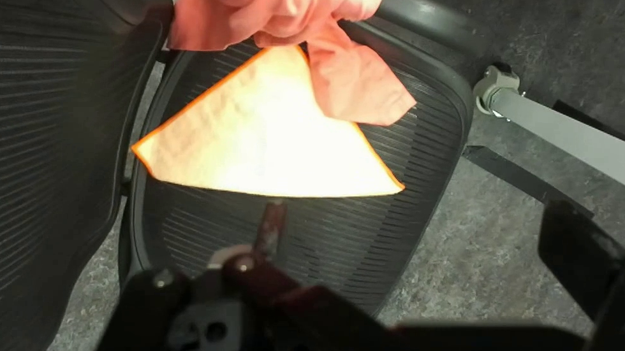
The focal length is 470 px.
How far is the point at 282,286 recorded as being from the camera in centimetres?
10.5

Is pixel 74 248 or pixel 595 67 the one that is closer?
pixel 74 248

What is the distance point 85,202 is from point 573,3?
104.2 centimetres

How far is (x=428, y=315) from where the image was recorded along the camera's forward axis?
1.241 m

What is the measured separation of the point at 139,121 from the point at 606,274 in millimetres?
655

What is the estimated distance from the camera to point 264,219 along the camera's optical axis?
142mm

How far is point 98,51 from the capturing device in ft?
1.327

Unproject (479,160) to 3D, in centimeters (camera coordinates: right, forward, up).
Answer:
(39.2, 109.4, 3.5)

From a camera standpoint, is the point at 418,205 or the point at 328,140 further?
the point at 418,205

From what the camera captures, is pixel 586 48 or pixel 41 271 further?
pixel 586 48

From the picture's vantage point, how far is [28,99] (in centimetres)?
36.7

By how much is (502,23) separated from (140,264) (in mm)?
883

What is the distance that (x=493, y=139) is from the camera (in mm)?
1102

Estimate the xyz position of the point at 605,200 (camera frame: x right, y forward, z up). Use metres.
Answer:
(0.743, 1.178, -0.063)

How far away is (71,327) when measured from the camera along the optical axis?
1.172 m

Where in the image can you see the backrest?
[6, 171]

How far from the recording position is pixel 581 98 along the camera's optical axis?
1.087m

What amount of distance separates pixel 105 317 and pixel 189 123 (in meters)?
0.777
